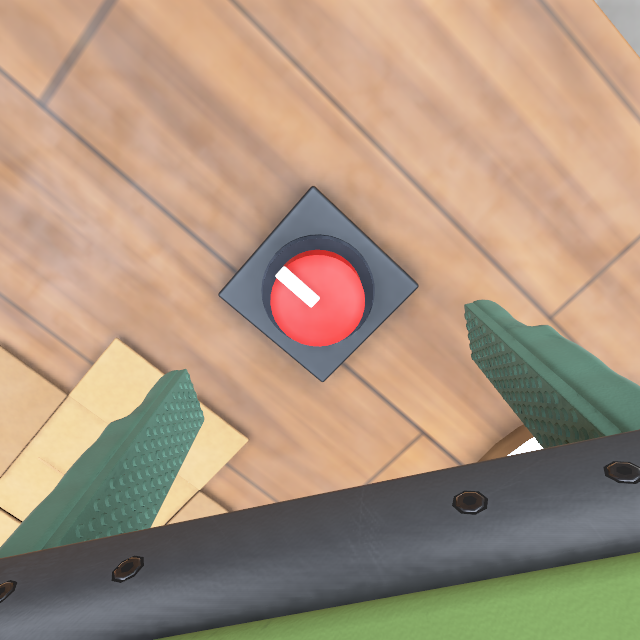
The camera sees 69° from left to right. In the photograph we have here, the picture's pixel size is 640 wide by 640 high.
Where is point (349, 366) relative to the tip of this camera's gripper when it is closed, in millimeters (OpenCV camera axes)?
(18, 16, 146)

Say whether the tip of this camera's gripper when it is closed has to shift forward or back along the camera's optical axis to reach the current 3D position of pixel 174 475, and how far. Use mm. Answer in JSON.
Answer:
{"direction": "back", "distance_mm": 32}

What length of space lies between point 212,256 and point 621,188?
0.874 ft

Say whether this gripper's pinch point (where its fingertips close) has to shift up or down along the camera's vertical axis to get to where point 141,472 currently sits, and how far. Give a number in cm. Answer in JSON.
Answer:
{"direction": "down", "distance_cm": 2.6}

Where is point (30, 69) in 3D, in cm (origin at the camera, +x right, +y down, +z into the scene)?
(-17.2, -14.9, 27.6)

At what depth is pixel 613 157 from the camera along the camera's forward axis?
289mm

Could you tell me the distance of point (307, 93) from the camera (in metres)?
0.279

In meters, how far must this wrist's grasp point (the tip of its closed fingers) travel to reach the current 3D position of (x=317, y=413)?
0.166

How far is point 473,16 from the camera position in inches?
10.49

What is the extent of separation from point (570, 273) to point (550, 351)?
8.70 inches

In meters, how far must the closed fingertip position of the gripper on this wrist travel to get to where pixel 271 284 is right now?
0.119

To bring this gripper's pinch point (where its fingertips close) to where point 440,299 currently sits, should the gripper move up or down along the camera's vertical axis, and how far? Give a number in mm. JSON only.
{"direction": "up", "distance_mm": 32}

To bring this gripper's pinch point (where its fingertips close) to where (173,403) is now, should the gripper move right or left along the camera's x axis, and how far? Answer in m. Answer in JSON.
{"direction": "left", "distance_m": 0.056}

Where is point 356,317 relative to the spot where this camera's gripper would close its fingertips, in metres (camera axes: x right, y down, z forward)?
(0.018, -0.019, 0.090)

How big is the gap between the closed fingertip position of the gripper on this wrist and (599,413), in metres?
0.106

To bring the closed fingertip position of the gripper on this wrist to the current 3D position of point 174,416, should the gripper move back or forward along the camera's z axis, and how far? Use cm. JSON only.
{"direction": "back", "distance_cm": 2.0}

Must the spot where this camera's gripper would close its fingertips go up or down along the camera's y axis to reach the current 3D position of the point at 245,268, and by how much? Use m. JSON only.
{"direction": "up", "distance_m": 0.051}

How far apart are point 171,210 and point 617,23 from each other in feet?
3.746

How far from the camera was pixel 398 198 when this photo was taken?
297mm

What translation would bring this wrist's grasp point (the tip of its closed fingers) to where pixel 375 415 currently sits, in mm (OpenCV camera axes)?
(37, 53, 158)
